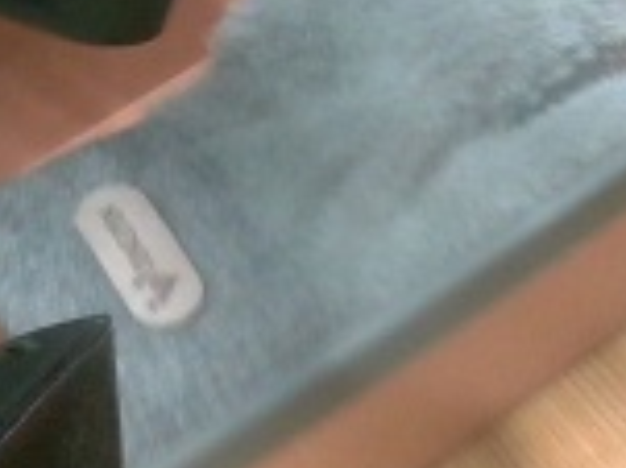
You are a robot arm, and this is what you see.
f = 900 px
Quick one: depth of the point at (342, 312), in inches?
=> The depth is 8.1in.
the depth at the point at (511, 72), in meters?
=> I'd say 0.228m.
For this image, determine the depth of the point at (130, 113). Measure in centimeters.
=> I'd estimate 31.3cm.
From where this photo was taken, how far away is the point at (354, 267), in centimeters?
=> Somewhere near 21.3cm.
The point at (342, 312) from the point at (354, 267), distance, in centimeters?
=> approx 1.3cm
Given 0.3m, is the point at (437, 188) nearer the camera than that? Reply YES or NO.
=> YES
